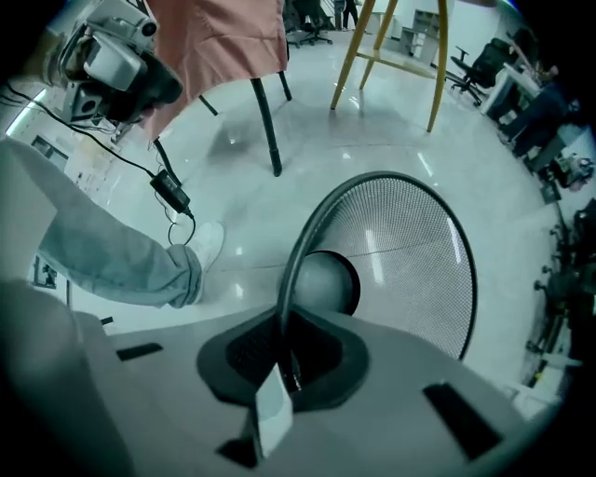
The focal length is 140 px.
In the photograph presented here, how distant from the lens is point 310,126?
509mm

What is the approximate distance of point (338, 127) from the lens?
0.488 meters

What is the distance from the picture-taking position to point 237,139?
55.2 cm

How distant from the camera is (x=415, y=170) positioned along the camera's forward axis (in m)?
0.392

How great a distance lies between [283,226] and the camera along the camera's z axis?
0.410 metres

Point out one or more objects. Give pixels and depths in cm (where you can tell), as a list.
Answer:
- black cable (172, 195)
- black leg (265, 126): 34.5 cm

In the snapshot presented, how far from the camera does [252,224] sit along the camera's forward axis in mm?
427

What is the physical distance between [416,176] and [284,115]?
638 millimetres

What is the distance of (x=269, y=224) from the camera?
16.48 inches

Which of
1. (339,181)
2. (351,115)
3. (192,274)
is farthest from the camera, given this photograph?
(351,115)

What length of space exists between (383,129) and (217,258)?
32.68 inches

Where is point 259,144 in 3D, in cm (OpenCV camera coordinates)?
(-13.2, -39.0, 51.8)

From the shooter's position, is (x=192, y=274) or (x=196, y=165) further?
(x=196, y=165)

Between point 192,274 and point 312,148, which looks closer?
point 192,274

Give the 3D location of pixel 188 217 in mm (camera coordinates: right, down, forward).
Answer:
(-398, -82, 475)

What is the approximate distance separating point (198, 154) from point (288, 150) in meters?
0.473

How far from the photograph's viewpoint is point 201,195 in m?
0.494

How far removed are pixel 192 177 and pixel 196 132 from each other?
42.3cm
